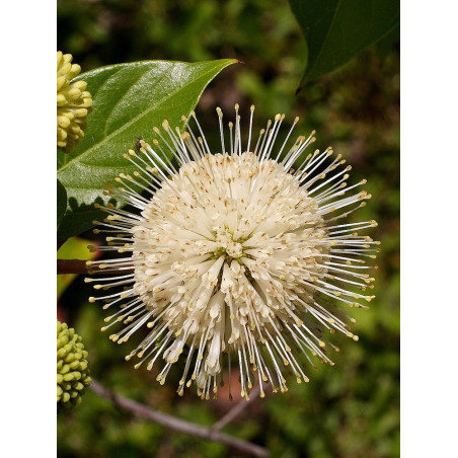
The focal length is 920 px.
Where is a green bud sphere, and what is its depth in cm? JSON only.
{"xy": [70, 368], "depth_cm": 12.1}
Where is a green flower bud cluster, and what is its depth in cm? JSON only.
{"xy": [70, 102], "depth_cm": 11.5}
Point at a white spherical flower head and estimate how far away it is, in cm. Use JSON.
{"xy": [234, 255], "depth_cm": 11.9}
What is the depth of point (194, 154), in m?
0.125
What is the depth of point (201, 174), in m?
0.121
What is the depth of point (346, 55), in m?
0.122
